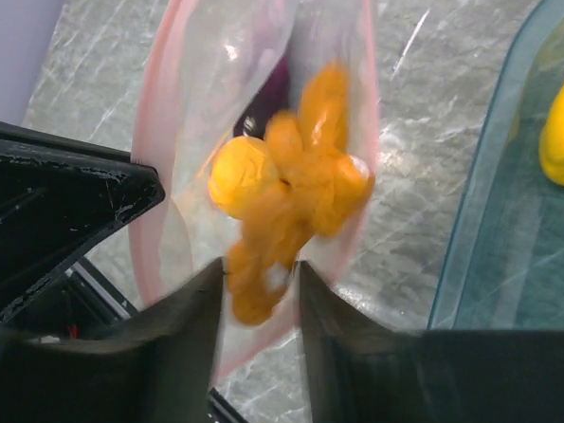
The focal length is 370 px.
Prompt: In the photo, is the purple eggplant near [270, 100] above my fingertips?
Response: Yes.

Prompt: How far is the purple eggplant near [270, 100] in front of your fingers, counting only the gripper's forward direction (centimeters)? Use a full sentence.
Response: In the gripper's forward direction, the gap from the tips to the purple eggplant near [270, 100] measures 24.0 centimeters.

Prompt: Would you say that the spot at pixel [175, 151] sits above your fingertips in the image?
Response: Yes.

